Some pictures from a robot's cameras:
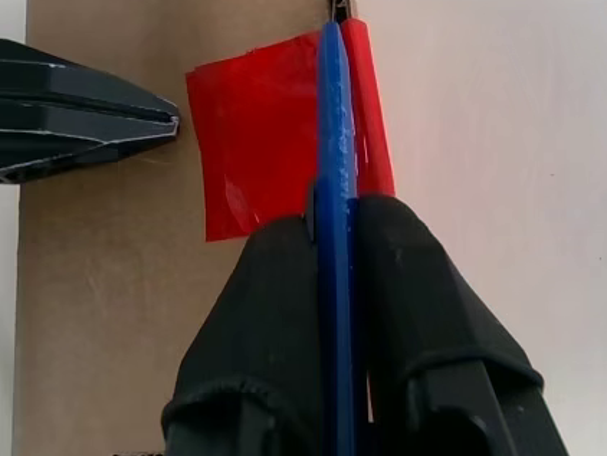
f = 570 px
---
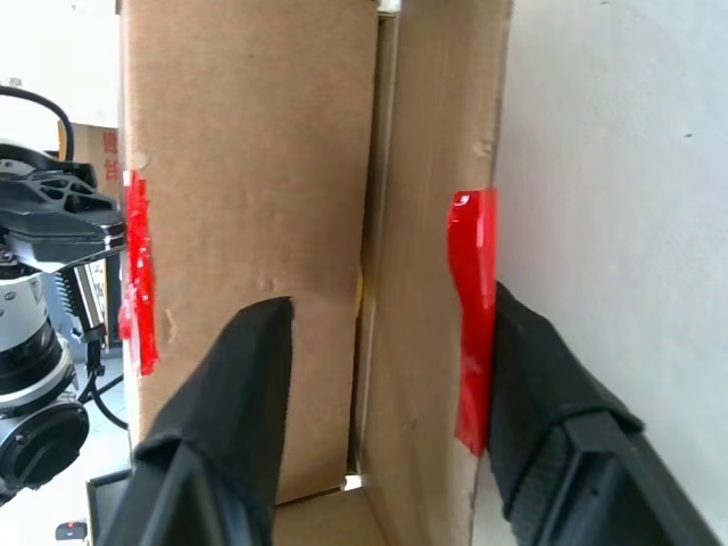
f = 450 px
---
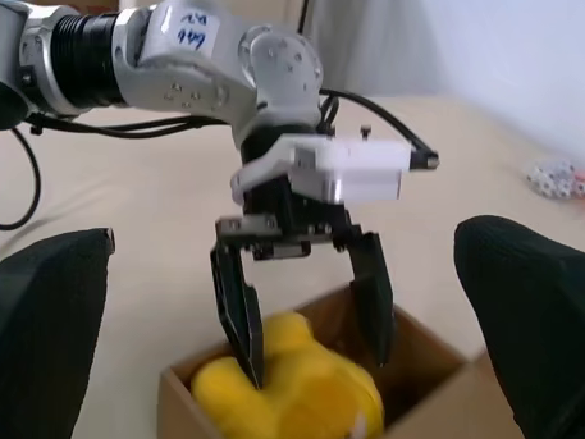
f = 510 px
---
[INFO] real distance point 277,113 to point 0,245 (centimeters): 25.8
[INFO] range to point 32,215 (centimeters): 42.1
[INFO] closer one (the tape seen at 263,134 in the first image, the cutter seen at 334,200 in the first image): cutter
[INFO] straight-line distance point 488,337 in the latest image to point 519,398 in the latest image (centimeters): 1.4
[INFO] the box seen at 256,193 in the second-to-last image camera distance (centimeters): 10.7
